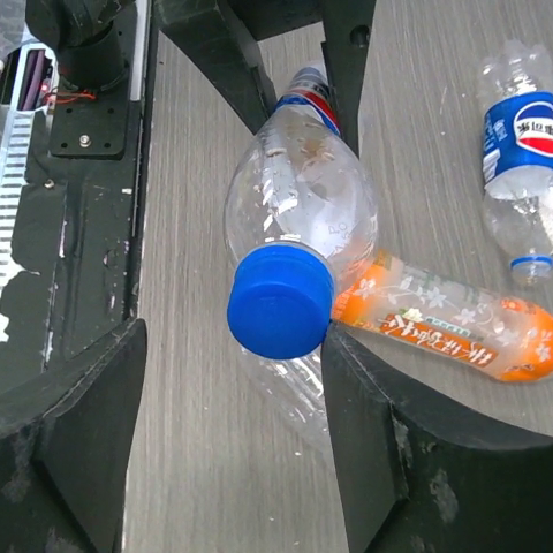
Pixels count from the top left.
> In the camera image, with column numbers increasing leftward, does the Pepsi bottle at [527, 210] have a larger or smaller column number than the gripper?
smaller
> If the gripper pushed the Pepsi label at [520, 118] sideways away from itself, which way would the Pepsi label at [520, 118] slide, left or right, from the camera's view?
right
> To stretch a string straight from the camera to one object, which needs the longer string, the orange bottle at [493, 331] or the blue cap at [282, 290]?
the orange bottle
> Which way would a fan aimed from the Pepsi label at [520, 118] at the blue cap at [282, 290] push the air, left or right as seen by the camera?
left
> Someone behind the camera is looking at the blue cap at [282, 290]. Which way should they turn their head to see the orange bottle at [493, 331], left or right?
right
> If y increases upward from the bottom of the image, is the y of the Pepsi label at [520, 118] minus the y of the Pepsi bottle at [527, 210] negative or positive?
positive
